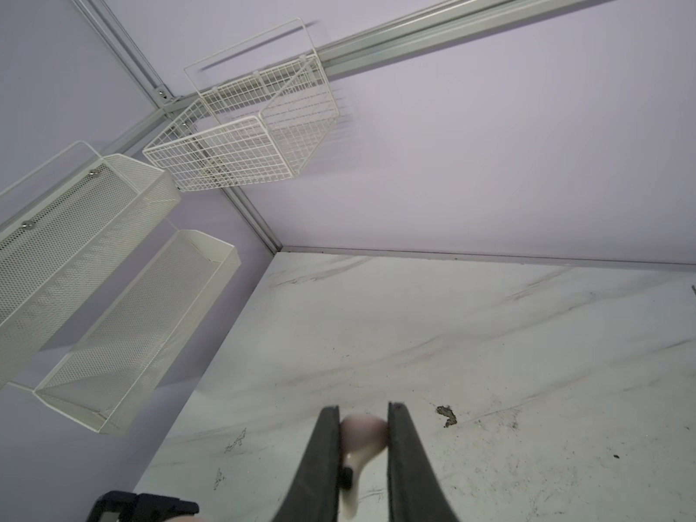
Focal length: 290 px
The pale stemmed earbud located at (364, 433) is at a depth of 8.9 cm.
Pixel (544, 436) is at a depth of 36.8 cm.
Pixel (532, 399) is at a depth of 39.6 cm.
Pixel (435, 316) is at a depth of 53.0 cm.
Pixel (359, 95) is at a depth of 43.9 cm.
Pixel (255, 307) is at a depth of 74.2 cm.
